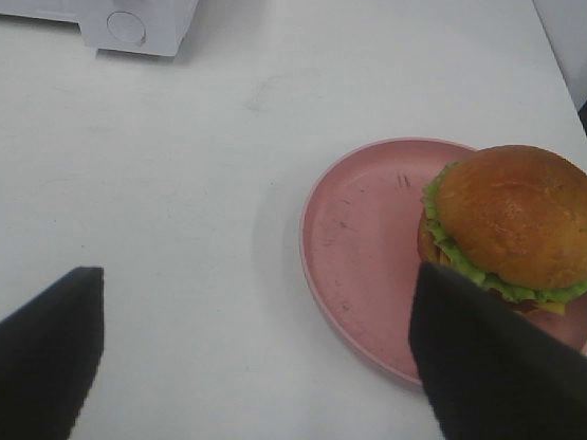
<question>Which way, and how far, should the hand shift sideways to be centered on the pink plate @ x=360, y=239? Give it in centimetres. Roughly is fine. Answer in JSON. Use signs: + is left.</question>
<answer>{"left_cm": -8}</answer>
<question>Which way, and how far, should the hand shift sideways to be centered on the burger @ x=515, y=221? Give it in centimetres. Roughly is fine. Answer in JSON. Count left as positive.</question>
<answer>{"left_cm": -16}</answer>
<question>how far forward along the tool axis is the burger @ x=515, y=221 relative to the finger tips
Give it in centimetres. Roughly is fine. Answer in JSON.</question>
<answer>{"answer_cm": 18}</answer>
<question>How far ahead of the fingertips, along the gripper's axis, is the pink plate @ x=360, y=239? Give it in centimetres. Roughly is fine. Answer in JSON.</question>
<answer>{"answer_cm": 26}</answer>
